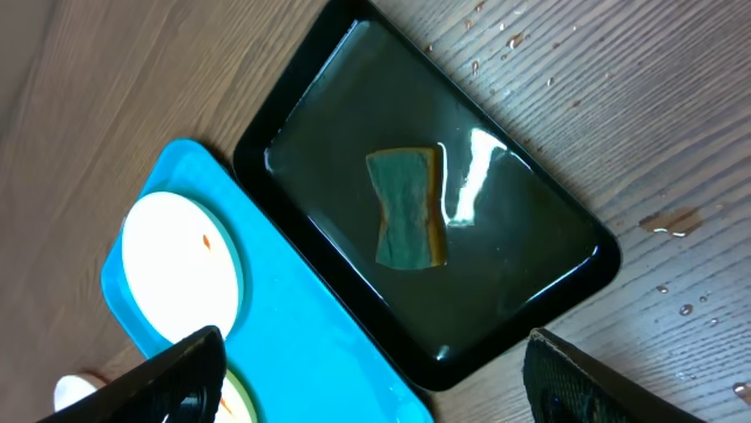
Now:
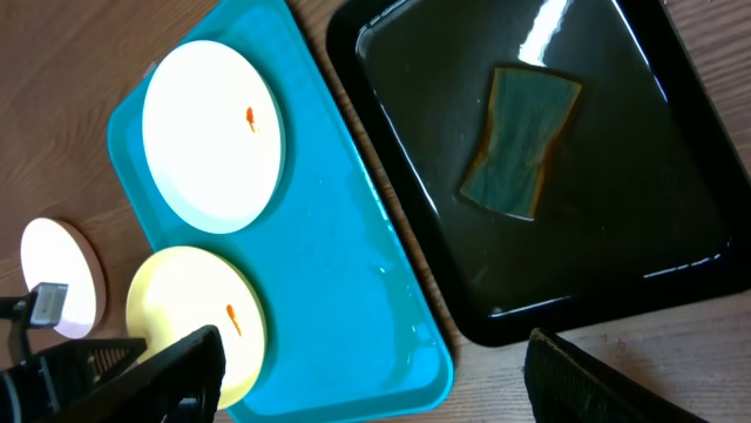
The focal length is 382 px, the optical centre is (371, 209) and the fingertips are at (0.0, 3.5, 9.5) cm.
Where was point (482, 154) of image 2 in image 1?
[382, 225]
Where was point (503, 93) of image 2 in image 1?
[377, 173]
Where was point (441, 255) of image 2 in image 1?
[384, 316]
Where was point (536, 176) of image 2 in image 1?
[427, 230]
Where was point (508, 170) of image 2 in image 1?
[401, 234]
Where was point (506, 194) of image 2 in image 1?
[407, 253]
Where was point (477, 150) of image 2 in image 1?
[379, 223]
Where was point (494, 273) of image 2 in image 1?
[431, 318]
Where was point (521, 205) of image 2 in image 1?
[422, 257]
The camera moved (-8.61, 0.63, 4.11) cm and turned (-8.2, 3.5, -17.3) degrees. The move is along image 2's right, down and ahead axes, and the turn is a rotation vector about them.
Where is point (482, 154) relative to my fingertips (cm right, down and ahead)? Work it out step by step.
Match in image 1: (382, 225)
Lens distortion: small
With the camera's turn undone = (382, 225) rotated by (8.2, -3.5, 17.3) degrees = (362, 170)
Parallax in x = 362 − 482 = -120 px
Pixels from centre = 362 − 371 = -9 px
Depth = (focal length × move right − pixels from centre × move ahead) ÷ parallax = (382 × (-8.61) − (-9) × 4.11) ÷ (-120) = (-3289.02 − (-36.99)) ÷ (-120) = -3252.03 ÷ (-120) = 27.1 cm
Right of the camera = (x − centre x) × depth ÷ focal length = (482 − 371) × 27.1 ÷ 382 = 7.9 cm
Down from the camera = (y − centre y) × depth ÷ focal length = (154 − 209) × 27.1 ÷ 382 = -3.9 cm
Offset = (right, down, depth) − fingertips = (7.9, -3.9, 27.1) − (0.0, 3.5, 9.5) = (7.9, -7.4, 17.6) cm
Between the fingers? no
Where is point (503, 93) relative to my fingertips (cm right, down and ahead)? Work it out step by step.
Match in image 1: (377, 173)
Lens distortion: small
With the camera's turn undone = (377, 173) rotated by (8.2, -3.5, 17.3) degrees = (373, 118)
Parallax in x = 373 − 503 = -130 px
Pixels from centre = 373 − 371 = 2 px
Depth = (focal length × move right − pixels from centre × move ahead) ÷ parallax = (382 × (-8.61) − 2 × 4.11) ÷ (-130) = (-3289.02 − 8.22) ÷ (-130) = -3297.24 ÷ (-130) = 25.4 cm
Right of the camera = (x − centre x) × depth ÷ focal length = (503 − 371) × 25.4 ÷ 382 = 8.8 cm
Down from the camera = (y − centre y) × depth ÷ focal length = (93 − 209) × 25.4 ÷ 382 = -7.7 cm
Offset = (right, down, depth) − fingertips = (8.8, -7.7, 25.4) − (0.0, 3.5, 9.5) = (8.8, -11.2, 15.9) cm
Between the fingers? no
